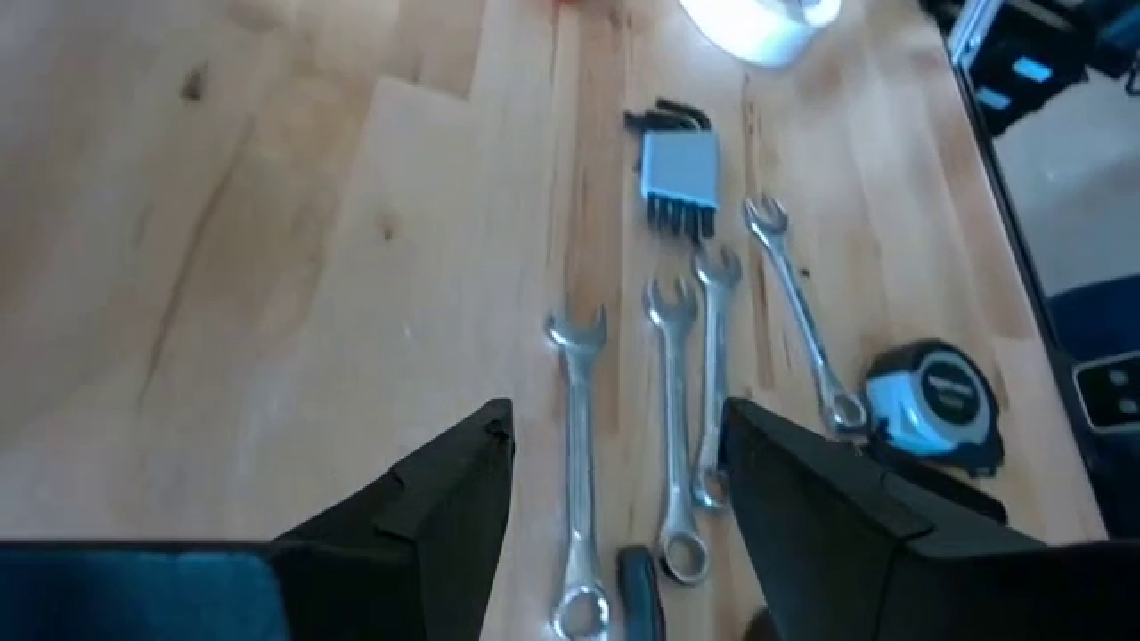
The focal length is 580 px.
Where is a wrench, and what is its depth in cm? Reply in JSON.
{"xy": [683, 551], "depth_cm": 23.9}
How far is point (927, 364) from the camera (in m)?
0.291
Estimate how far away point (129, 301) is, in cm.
20.3
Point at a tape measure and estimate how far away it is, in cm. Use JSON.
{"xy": [932, 399], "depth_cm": 28.5}
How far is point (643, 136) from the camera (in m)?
0.330
